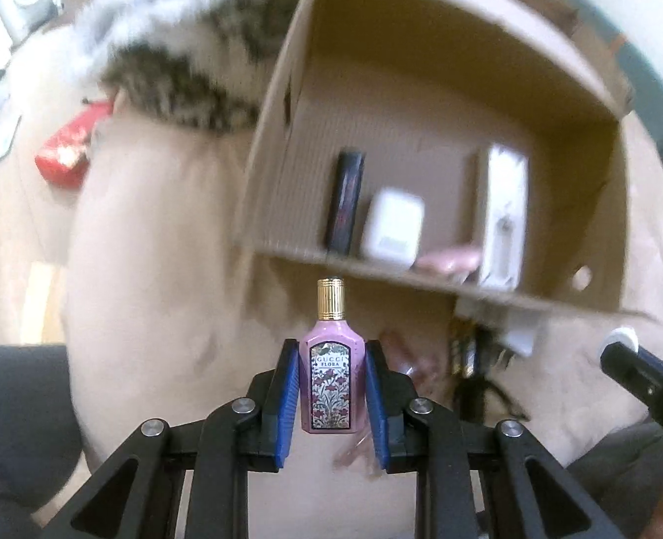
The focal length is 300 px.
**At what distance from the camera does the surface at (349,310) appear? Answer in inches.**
About 8.2 inches

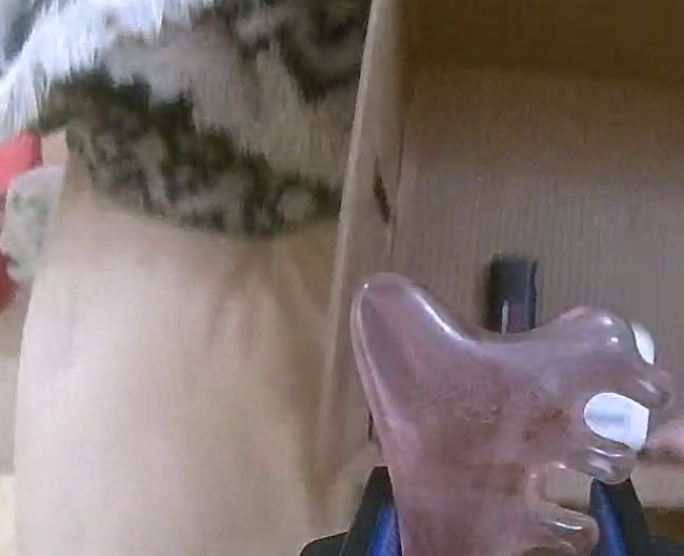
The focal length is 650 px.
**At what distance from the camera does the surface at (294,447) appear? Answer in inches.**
About 10.1 inches

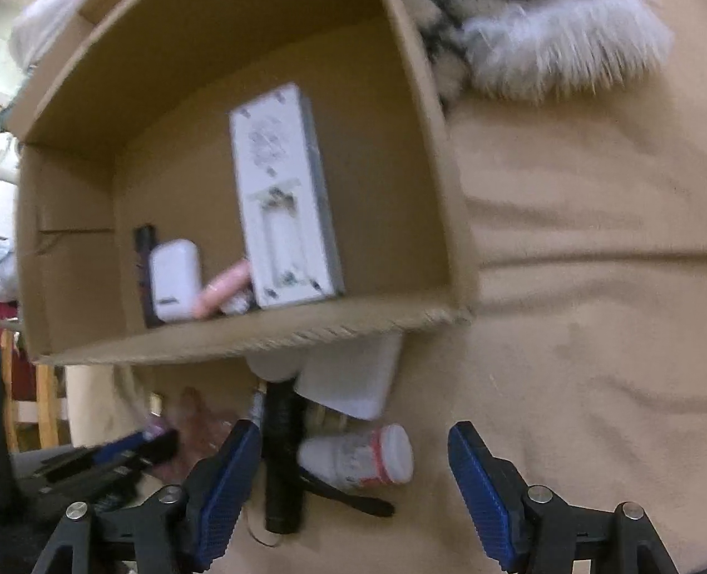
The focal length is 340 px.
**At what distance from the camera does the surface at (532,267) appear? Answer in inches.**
About 5.5 inches

